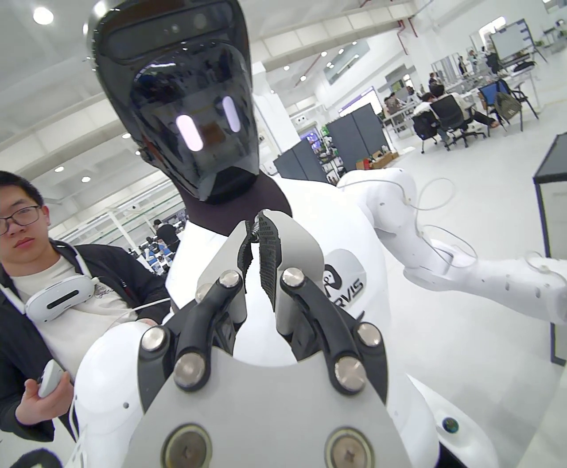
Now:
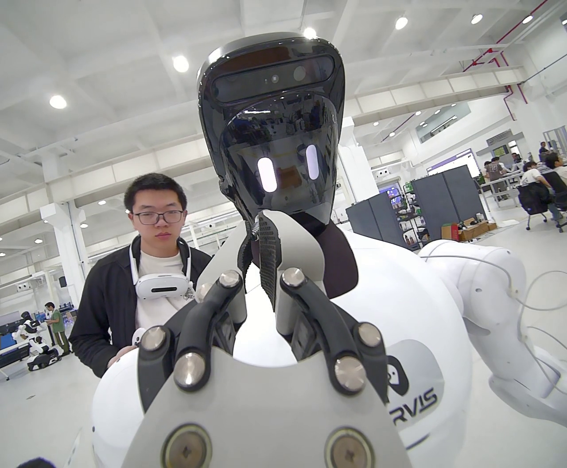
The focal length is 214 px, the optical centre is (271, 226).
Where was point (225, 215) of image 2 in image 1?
[147, 191]
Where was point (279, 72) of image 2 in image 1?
[177, 21]
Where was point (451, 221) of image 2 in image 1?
[362, 157]
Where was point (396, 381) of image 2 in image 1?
[332, 280]
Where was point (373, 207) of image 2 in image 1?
[297, 154]
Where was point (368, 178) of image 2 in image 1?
[288, 127]
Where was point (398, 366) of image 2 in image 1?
[332, 270]
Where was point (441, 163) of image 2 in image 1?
[349, 104]
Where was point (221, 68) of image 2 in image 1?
[113, 22]
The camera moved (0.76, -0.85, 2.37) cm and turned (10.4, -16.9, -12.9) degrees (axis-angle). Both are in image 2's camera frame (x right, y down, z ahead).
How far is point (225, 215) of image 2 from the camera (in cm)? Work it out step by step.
Same point in image 1: (147, 191)
Lens distortion: small
Corrected for the turn = (147, 191) rotated by (-10.4, 16.9, 12.9) degrees = (227, 215)
Shift in x = 227 - 225 = 2 px, too small to triangulate
Estimated depth ~ 581.1 cm
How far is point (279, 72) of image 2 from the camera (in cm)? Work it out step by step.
Same point in image 1: (177, 21)
Lens distortion: too large to triangulate
Estimated depth ~ 17.9 cm
